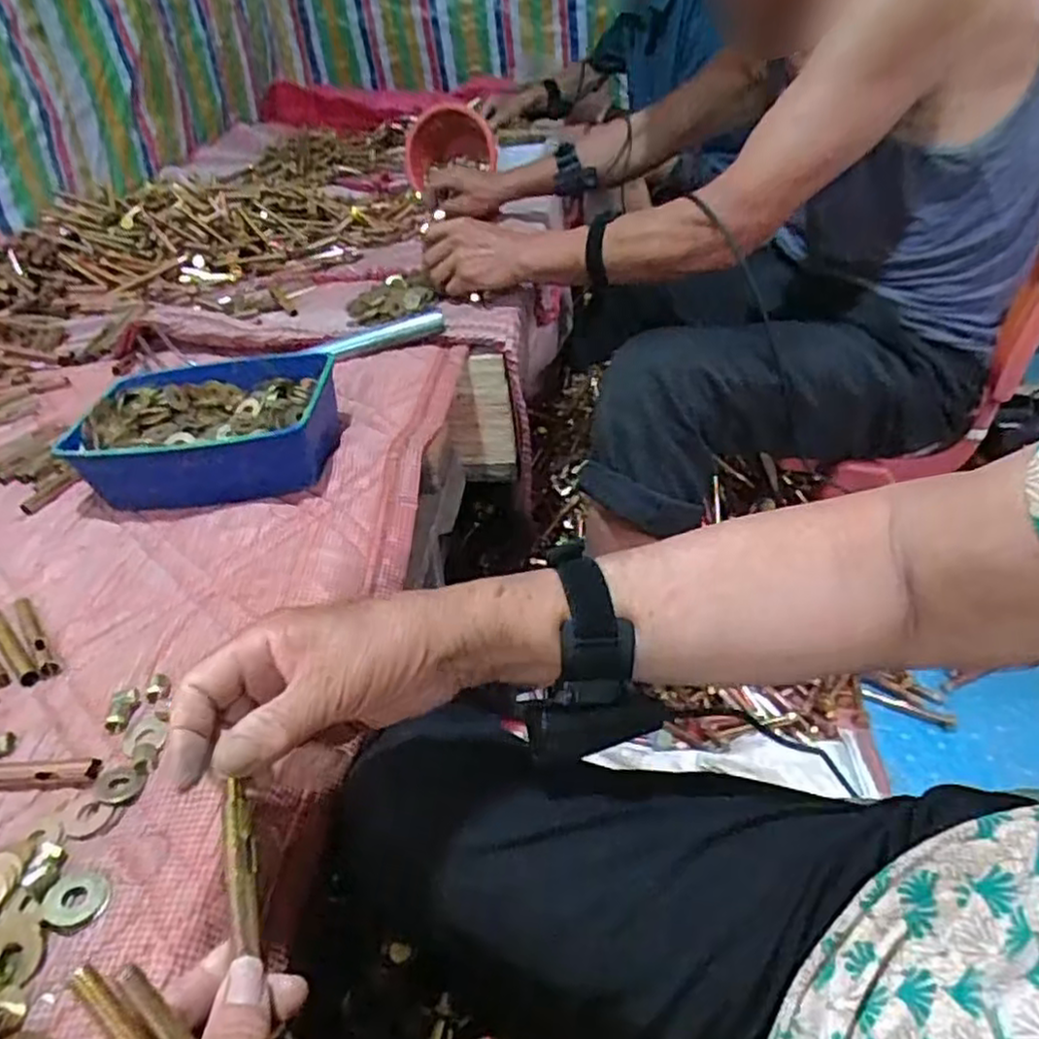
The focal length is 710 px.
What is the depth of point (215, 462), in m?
0.578
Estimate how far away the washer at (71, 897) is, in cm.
33.0
